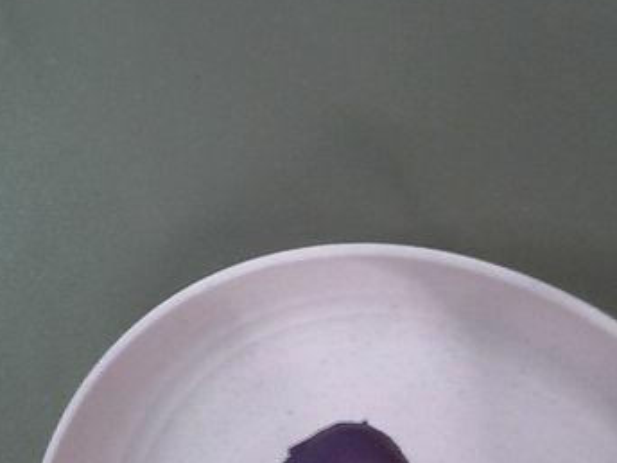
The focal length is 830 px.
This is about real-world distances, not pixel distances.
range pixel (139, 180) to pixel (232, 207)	0.031m.
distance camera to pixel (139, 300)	0.248m.
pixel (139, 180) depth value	0.246m.
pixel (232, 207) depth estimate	0.238m.
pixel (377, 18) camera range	0.224m.
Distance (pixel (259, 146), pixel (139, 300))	0.059m.
